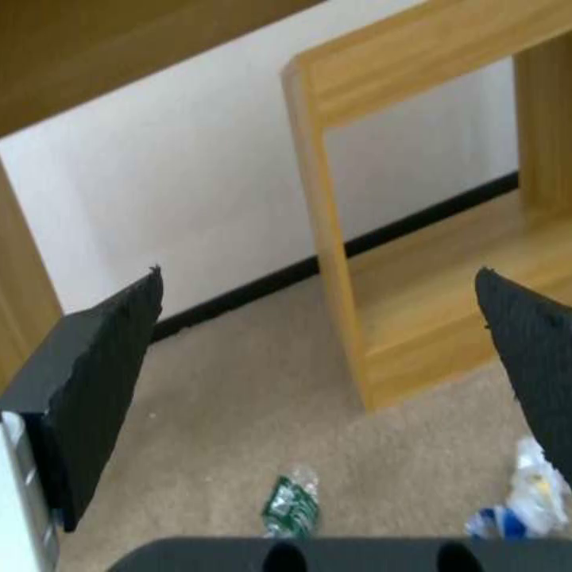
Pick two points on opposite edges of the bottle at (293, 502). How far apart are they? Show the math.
Real size ≈ 7.7 cm
Edges: (266, 504), (319, 501)
Size in pixels = √((319 - 266)² + (504 - 501)²) = 53 px
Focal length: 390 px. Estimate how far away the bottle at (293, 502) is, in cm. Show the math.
Distance from the camera = focal length · real size / size in pixels = 390 · 7.7 / 53 = 56.7 cm
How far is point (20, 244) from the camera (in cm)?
85.3
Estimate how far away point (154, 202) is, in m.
1.176
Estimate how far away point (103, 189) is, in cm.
115.4
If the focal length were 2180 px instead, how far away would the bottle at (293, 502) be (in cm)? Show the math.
Distance from the camera = focal length · real size / size in pixels = 2180 · 7.7 / 53 = 316.7 cm
